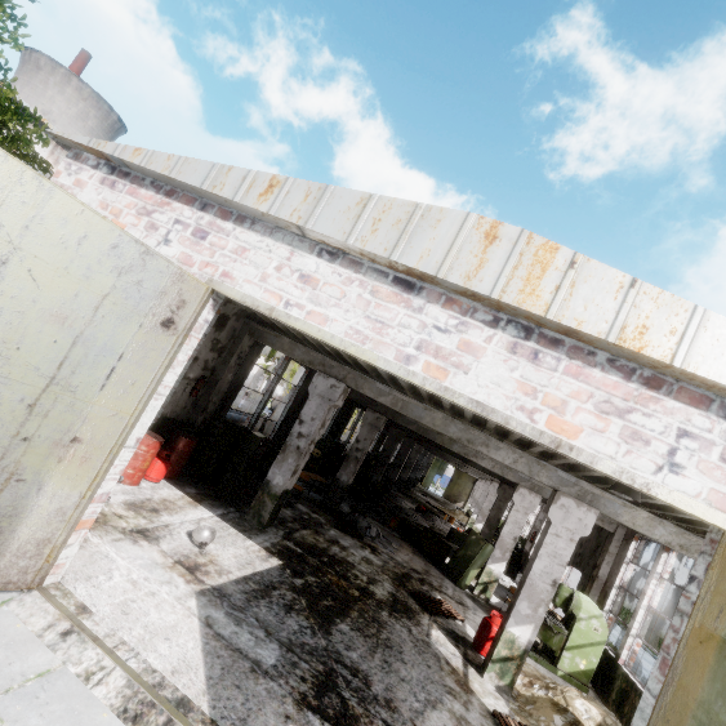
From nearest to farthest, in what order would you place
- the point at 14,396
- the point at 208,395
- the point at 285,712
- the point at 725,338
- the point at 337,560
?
1. the point at 725,338
2. the point at 14,396
3. the point at 285,712
4. the point at 337,560
5. the point at 208,395

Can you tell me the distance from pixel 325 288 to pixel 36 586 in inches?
181

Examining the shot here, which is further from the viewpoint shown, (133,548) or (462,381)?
(133,548)

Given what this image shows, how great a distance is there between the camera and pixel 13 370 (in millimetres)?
3771

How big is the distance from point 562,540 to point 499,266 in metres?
6.73

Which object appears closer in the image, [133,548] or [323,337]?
[323,337]

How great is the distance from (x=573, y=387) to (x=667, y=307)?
1013 millimetres

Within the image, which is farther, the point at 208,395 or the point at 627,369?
the point at 208,395

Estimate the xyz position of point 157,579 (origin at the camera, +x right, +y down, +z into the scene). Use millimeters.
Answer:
(-2895, 3061, 5768)

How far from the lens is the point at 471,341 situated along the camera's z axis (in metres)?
4.14

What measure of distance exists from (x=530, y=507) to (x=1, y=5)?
18.1 metres

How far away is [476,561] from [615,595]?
3.99m

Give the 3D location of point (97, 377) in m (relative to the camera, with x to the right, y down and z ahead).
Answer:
(-2.78, 0.15, 4.31)

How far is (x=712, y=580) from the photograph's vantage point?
3.13m

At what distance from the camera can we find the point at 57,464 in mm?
4270

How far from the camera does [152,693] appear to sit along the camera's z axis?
3960mm

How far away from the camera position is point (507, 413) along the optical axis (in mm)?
3889

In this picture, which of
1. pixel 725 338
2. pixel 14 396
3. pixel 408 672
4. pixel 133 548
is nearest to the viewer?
pixel 725 338

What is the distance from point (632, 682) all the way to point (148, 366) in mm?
12044

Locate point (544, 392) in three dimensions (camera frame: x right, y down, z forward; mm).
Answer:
(1702, 277, 3863)

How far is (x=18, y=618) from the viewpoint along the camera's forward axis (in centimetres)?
416

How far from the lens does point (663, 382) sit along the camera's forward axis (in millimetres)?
3667

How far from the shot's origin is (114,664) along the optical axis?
4.08 m
